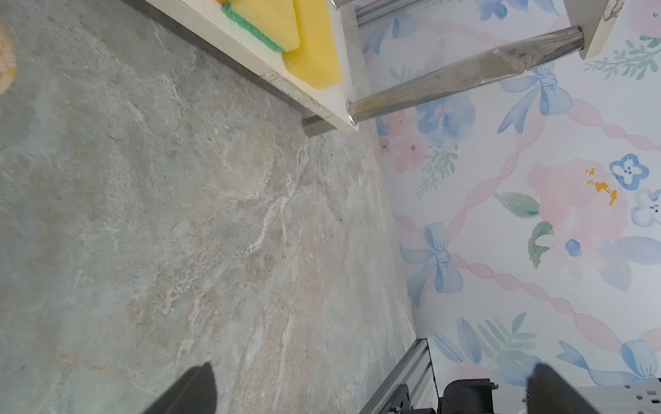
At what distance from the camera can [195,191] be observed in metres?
0.298

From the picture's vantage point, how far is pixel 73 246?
0.710 feet

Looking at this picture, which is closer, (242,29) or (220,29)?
(220,29)

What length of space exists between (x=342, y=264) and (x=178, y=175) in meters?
0.274

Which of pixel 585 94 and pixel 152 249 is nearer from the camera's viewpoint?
pixel 152 249

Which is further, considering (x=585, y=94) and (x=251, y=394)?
(x=585, y=94)

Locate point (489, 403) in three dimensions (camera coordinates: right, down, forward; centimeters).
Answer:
(19.5, 22.1, 45.3)

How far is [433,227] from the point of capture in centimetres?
81.4

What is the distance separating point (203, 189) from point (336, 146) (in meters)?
0.294

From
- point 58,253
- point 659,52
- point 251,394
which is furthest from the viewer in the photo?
point 659,52

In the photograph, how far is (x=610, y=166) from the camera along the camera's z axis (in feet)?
2.163

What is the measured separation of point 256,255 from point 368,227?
0.308 meters

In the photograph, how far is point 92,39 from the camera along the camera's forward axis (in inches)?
9.53

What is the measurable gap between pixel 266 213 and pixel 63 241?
0.593ft

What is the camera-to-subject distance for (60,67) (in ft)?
0.732

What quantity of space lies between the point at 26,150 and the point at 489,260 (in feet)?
2.452

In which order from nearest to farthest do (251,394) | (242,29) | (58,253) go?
(58,253) < (242,29) < (251,394)

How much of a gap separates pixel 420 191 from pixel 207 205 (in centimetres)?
60.8

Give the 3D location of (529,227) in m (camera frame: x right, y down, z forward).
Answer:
(0.407, 0.040, 0.723)

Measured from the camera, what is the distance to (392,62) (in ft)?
2.888

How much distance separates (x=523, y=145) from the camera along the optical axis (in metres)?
0.734

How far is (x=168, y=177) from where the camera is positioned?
0.912ft

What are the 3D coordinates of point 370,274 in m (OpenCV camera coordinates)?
(0.065, 0.098, 0.591)
